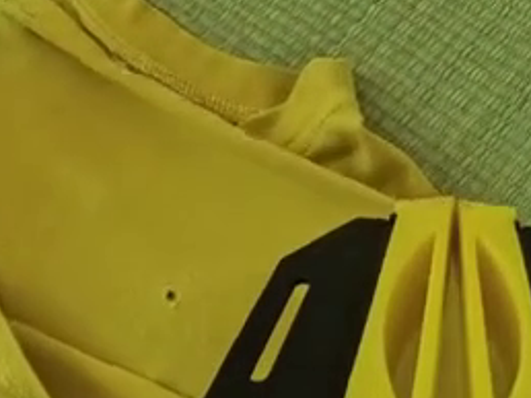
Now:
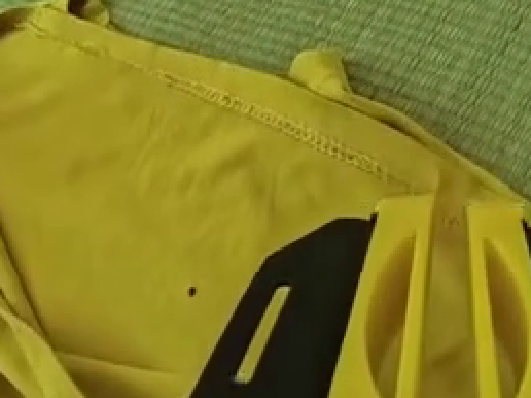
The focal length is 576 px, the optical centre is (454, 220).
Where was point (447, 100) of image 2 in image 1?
[454, 146]
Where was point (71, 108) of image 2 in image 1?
[51, 46]
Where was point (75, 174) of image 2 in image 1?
[47, 125]
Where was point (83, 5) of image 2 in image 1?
out of view
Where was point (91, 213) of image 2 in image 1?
[61, 175]
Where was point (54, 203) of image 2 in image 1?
[21, 151]
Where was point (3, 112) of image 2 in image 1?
out of view
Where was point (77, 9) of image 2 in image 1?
out of view
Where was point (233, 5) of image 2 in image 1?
out of view
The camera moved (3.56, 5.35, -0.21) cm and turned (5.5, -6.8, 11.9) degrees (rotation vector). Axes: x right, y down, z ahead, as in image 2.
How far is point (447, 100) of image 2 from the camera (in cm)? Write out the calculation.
In image 1: (454, 146)
Lens distortion: small
Without the rotation = (454, 146) rotated by (-5.5, 6.8, -11.9) degrees = (512, 196)
Disparity in y = 196 - 100 = 96 px
Pixels from centre = 196 - 220 = -24 px
Depth = (focal length * move down - pixels from centre * move ahead) / disparity = (576 * 5.35 - (-24) * (-0.21)) / 96 = (3081.6 - 5.04) / 96 = 3076.56 / 96 = 32.0 cm
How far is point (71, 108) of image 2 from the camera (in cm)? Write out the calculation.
In image 1: (51, 46)
Lens distortion: too large to triangulate
Depth by eye ~ 37.4 cm
